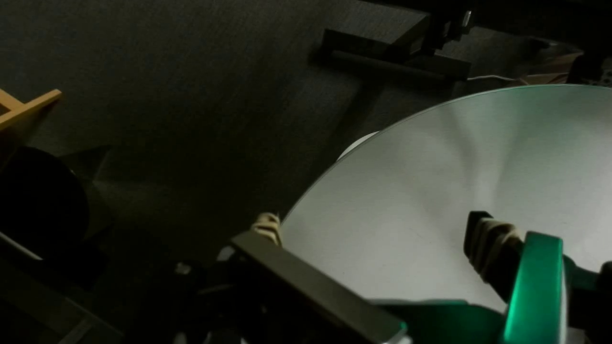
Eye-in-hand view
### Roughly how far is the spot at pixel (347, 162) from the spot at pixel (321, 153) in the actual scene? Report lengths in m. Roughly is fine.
Just about 1.2 meters.

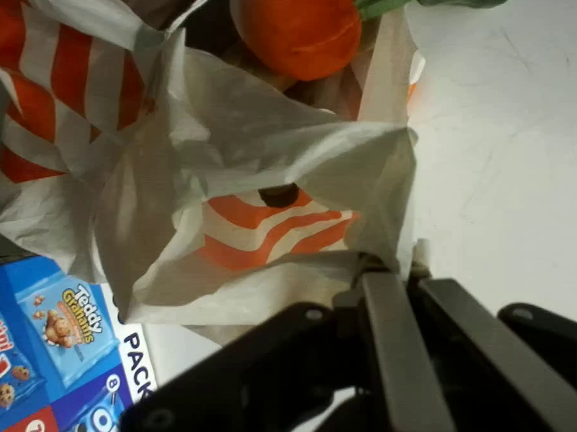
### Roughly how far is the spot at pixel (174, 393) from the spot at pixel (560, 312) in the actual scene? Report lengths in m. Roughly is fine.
Just about 0.3 meters.

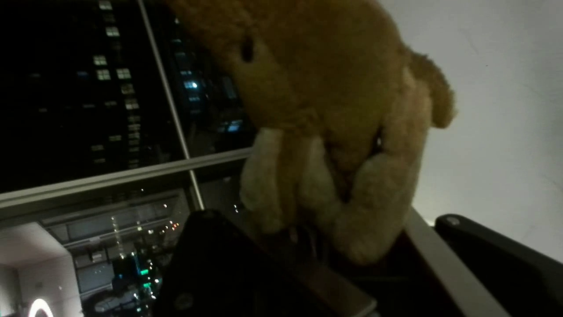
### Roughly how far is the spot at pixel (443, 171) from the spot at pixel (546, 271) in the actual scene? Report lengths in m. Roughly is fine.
Just about 0.2 meters.

